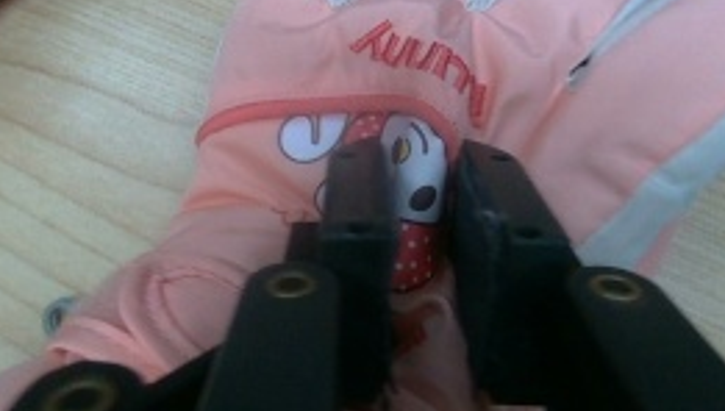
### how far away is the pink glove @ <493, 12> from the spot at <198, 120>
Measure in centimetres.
6.9cm

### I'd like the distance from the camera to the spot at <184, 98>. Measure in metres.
0.139m

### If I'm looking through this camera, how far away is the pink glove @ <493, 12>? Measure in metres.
0.124m

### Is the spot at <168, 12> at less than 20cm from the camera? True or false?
True

